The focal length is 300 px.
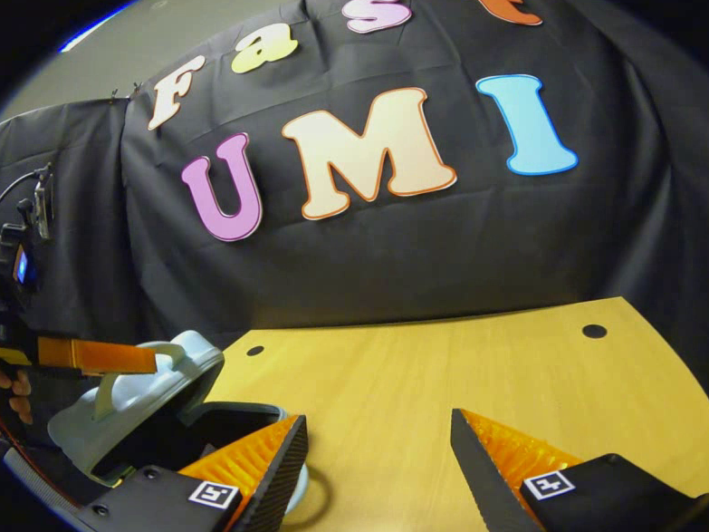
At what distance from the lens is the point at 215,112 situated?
698mm

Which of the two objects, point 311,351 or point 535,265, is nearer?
point 535,265

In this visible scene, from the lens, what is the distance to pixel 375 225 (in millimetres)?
668

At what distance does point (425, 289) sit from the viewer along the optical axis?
2.228ft

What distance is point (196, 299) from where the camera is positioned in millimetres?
888

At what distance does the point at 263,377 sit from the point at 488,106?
894 millimetres

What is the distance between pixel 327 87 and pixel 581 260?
801 millimetres

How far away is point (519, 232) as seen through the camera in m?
0.582

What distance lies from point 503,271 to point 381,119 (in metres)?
0.495

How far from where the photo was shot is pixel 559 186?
52.8 centimetres

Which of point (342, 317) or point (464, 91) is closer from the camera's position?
point (464, 91)

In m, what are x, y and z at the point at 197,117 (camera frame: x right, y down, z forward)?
(-0.506, -0.553, 0.715)

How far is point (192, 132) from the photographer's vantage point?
2.394ft

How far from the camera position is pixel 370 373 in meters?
0.541

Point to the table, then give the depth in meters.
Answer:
(483, 385), 0.420 meters

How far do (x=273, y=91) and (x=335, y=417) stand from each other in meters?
0.895

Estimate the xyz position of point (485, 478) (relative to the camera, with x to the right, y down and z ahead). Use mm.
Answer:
(48, 88, 71)

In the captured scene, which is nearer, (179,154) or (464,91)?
(464,91)
